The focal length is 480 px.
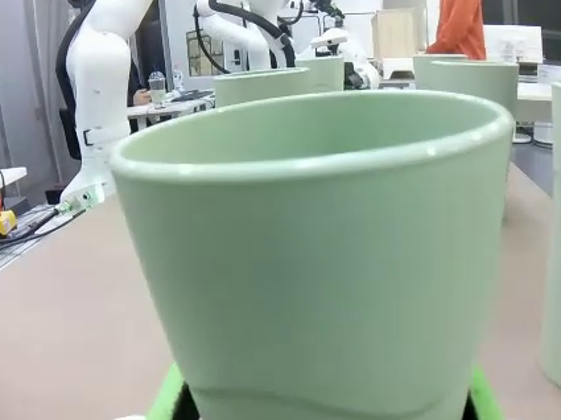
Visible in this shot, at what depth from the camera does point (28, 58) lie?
3.929 metres

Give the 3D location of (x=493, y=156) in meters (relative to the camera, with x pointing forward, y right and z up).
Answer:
(0.070, 0.034, 0.009)

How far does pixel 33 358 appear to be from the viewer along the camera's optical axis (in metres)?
0.298

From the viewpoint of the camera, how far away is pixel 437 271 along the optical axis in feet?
0.229

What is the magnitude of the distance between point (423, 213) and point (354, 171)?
12mm

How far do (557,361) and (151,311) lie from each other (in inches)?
11.34

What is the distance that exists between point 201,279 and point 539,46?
5.184 meters

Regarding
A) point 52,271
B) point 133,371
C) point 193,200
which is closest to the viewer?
point 193,200

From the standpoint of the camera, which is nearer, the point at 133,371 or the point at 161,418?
the point at 161,418

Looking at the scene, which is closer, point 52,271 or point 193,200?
point 193,200

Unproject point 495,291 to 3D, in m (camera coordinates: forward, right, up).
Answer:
(0.337, 0.166, -0.062)

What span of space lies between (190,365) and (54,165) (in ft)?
16.291

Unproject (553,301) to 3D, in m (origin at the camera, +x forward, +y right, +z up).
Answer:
(0.224, 0.148, -0.048)

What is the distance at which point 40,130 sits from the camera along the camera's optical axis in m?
4.205

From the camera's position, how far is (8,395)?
0.258 meters

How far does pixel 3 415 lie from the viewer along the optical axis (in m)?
0.239

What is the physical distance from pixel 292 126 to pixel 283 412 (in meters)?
0.077

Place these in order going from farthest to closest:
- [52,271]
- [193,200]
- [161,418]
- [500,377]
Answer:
[52,271] → [500,377] → [161,418] → [193,200]

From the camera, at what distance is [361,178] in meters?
0.061

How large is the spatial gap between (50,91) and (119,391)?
4.816 m

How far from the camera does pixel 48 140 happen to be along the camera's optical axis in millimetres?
4344

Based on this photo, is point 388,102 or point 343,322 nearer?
point 343,322

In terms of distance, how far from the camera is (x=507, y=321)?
0.975 feet
